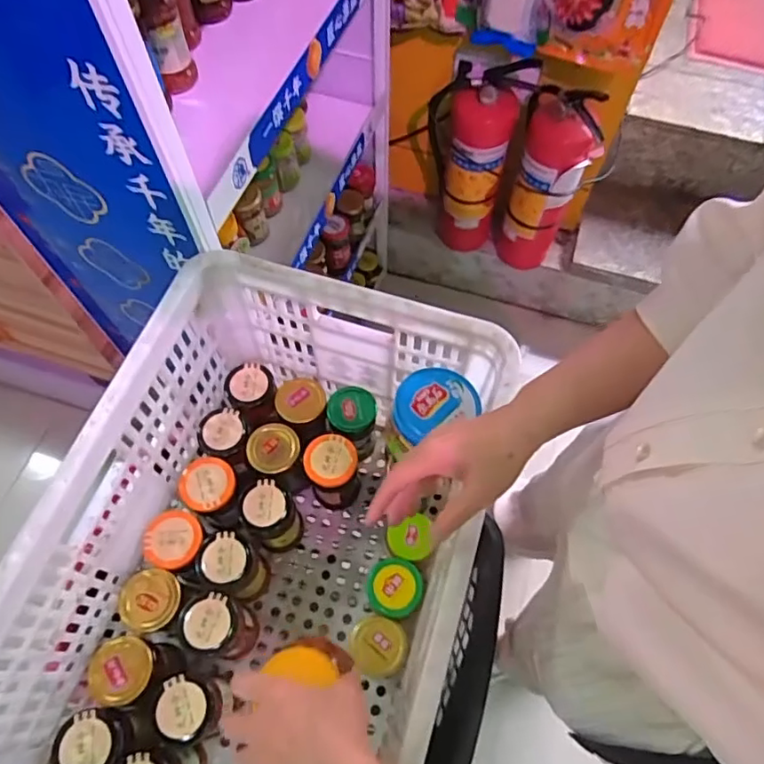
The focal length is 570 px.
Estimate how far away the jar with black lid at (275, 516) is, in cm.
71.4
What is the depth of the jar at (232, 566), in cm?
69.0
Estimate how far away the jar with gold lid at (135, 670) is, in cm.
64.1
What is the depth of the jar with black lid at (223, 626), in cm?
66.1
